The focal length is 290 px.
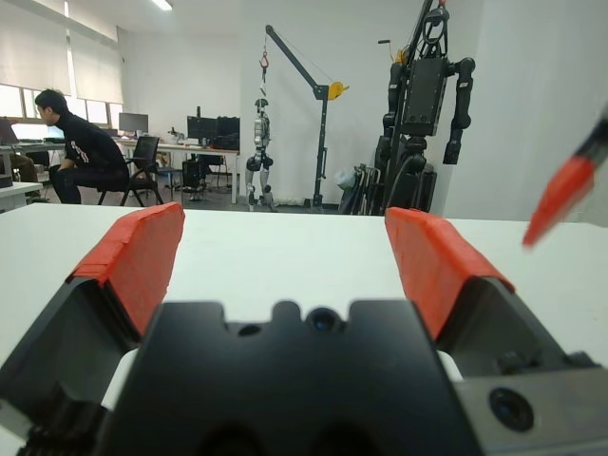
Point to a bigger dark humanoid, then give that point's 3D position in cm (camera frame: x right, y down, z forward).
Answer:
(425, 94), at (85.1, -87.9, 174.5)

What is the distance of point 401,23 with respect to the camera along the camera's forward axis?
116.34 inches

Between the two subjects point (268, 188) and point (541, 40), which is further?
point (268, 188)

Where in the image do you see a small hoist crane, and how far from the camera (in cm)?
[321,92], 304.5 cm

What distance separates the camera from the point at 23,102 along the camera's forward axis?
11.390ft

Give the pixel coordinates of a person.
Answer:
(81, 153)

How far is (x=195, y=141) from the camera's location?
4127 mm

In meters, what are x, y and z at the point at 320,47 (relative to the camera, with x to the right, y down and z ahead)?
(0.380, -2.084, 3.127)

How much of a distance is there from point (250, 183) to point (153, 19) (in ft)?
9.28

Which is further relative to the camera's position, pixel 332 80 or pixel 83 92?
pixel 83 92

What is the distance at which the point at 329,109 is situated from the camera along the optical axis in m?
3.34

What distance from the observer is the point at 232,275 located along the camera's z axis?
1.246 ft

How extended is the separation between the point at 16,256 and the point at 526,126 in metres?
3.14

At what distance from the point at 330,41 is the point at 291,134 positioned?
3.406 feet

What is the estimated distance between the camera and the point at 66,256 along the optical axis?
0.39 meters

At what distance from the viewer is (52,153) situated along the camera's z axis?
2.65 meters

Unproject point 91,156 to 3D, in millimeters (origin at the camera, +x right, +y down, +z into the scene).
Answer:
(-1591, -672, 2334)

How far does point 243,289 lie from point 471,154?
2.75 metres

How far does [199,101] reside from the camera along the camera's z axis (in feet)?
14.45
